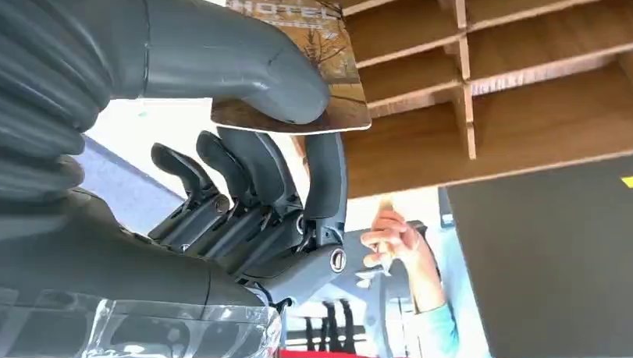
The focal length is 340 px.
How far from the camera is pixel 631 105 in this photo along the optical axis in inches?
7.72

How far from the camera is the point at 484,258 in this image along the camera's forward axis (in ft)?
0.899

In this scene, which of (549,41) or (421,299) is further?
(421,299)

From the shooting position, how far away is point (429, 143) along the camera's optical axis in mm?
226

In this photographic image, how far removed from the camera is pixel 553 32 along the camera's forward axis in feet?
0.581

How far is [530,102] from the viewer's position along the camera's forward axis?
21.9 cm

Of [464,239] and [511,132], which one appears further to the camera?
[464,239]

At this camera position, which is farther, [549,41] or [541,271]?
[541,271]

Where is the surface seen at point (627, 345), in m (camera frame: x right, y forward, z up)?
(0.189, 0.202, -0.102)

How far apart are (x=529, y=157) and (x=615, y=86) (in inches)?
2.87

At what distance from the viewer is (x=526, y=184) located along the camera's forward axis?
31.3cm

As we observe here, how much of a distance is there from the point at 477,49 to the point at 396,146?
7.6 cm

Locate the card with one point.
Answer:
(338,63)

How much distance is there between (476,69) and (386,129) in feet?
0.253

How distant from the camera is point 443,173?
0.210 meters

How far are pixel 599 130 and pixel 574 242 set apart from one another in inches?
4.27

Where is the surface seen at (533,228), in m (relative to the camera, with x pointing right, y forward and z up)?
(0.181, 0.279, -0.042)

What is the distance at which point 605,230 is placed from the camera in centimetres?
25.9
